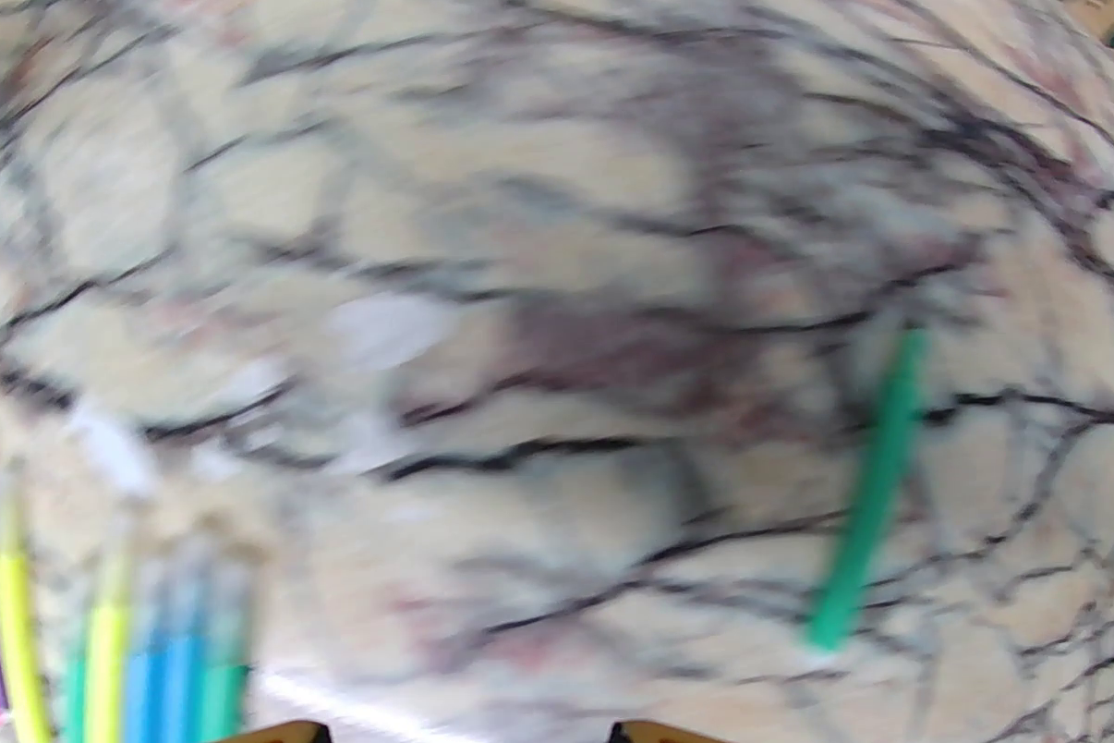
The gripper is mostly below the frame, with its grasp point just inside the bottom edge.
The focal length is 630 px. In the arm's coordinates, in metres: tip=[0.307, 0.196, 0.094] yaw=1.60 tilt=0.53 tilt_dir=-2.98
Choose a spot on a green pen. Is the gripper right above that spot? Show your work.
Green pen: pixel (888, 452)
Where the gripper would land: (507, 572)
Offset right in the image: about 0.125 m
Offset up in the image: about 0.034 m
Image right, in the arm's axes = (cos(yaw), sin(yaw)) = (cos(1.60), sin(1.60)) = (-0.029, 1.000)
Image up, in the arm's axes = (-sin(yaw), cos(yaw)) = (-1.000, -0.029)
Move = offset right * image right + offset up * image up = 0.125 * (-0.029, 1.000) + 0.034 * (-1.000, -0.029) = (-0.038, 0.124) m
Goal = tip + move = (0.307, 0.196) + (-0.038, 0.124) = (0.269, 0.320) m
Length of the move = sqrt((-0.038)^2 + 0.124^2) = 0.130 m
Lined up (within 0.02 m)? 0.130 >= 0.02, so no
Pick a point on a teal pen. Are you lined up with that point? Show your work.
Teal pen: pixel (226, 639)
Where the gripper would land: (507, 572)
Offset right in the image: about -0.094 m
Offset up in the image: about -0.027 m
Image right, in the arm's axes = (cos(yaw), sin(yaw)) = (cos(1.60), sin(1.60)) = (-0.029, 1.000)
Image up, in the arm's axes = (-sin(yaw), cos(yaw)) = (-1.000, -0.029)
Move = offset right * image right + offset up * image up = -0.094 * (-0.029, 1.000) + (-0.027) * (-1.000, -0.029) = (0.030, -0.093) m
Goal = tip + move = (0.307, 0.196) + (0.030, -0.093) = (0.337, 0.103) m
Length of the move = sqrt(0.030^2 + (-0.093)^2) = 0.098 m
Lined up (within 0.02 m)? 0.098 >= 0.02, so no
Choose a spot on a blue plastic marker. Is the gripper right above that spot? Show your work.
Blue plastic marker: pixel (145, 663)
Where the gripper would land: (507, 572)
Offset right in the image: about -0.126 m
Offset up in the image: about -0.039 m
Image right, in the arm's axes = (cos(yaw), sin(yaw)) = (cos(1.60), sin(1.60)) = (-0.029, 1.000)
Image up, in the arm's axes = (-sin(yaw), cos(yaw)) = (-1.000, -0.029)
Move = offset right * image right + offset up * image up = -0.126 * (-0.029, 1.000) + (-0.039) * (-1.000, -0.029) = (0.043, -0.125) m
Goal = tip + move = (0.307, 0.196) + (0.043, -0.125) = (0.350, 0.071) m
Length of the move = sqrt(0.043^2 + (-0.125)^2) = 0.132 m
Lined up (within 0.02 m)? 0.132 >= 0.02, so no
